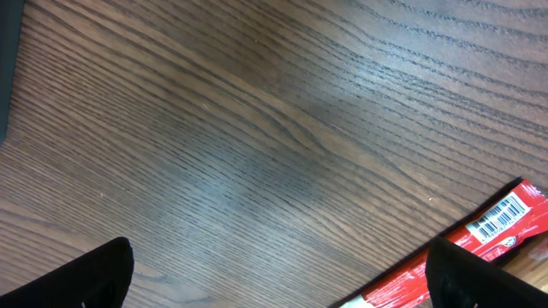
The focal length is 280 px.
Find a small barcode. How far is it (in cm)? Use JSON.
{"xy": [499, 218], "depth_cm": 16.5}
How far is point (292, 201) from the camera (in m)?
0.181
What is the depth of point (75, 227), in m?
0.204
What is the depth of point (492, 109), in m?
0.151
